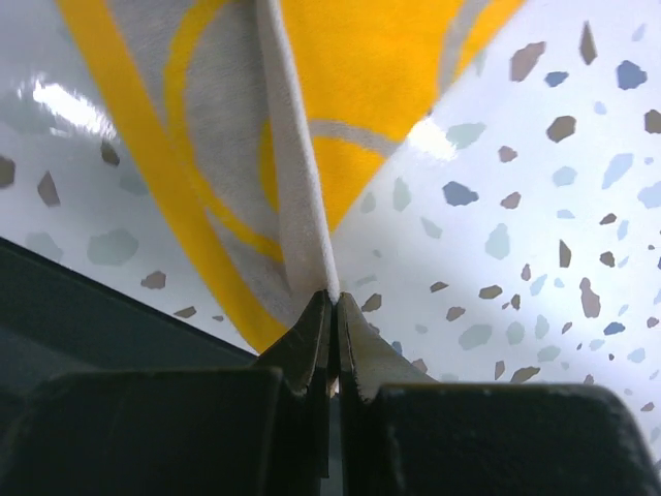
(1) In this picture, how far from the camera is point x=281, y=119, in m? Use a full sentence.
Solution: Looking through the camera, point x=281, y=119 is about 0.161 meters away.
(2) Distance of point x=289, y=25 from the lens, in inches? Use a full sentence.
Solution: Looking through the camera, point x=289, y=25 is about 6.0 inches away.
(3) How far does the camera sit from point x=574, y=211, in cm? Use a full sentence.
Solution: Along the camera's viewing axis, point x=574, y=211 is 21.8 centimeters out.
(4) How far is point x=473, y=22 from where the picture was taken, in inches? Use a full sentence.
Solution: Measured from the camera, point x=473, y=22 is 6.8 inches away.
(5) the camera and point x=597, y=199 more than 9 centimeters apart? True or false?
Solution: true
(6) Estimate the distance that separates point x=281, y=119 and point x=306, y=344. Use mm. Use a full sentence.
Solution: The 3D distance between point x=281, y=119 and point x=306, y=344 comes to 101 millimeters.
